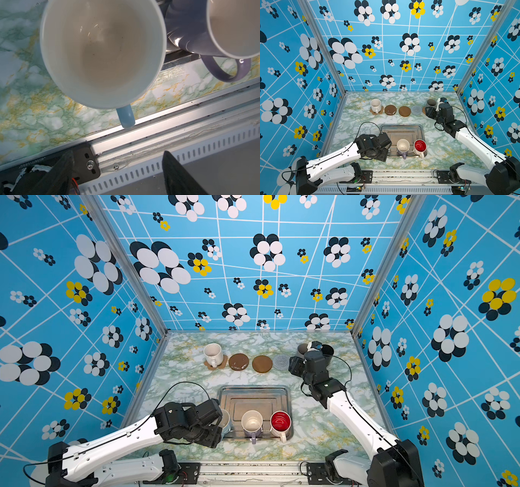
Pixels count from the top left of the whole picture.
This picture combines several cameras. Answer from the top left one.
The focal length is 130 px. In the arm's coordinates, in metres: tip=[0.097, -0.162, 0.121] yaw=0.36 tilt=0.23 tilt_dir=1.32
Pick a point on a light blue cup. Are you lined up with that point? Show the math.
Light blue cup: at (103, 44)
Going straight down, the gripper lands at: (105, 97)
Gap right in the picture ~ -0.003 m
Gap up in the picture ~ 0.077 m
Picture right, in the arm's axes = (cos(yaw), sin(yaw)) = (cos(0.36), sin(0.36)) = (0.936, 0.352)
Picture up, in the arm's axes = (-sin(yaw), cos(yaw)) = (-0.352, 0.936)
Move = gap right * picture right + gap up * picture up = -0.003 * (0.936, 0.352) + 0.077 * (-0.352, 0.936) = (-0.030, 0.071) m
New position = tip + move = (0.097, -0.162) + (-0.030, 0.071) = (0.067, -0.091) m
Length of the move = sqrt((-0.030)**2 + 0.071**2) = 0.077 m
Lined up (within 0.02 m)? 0.077 >= 0.02, so no
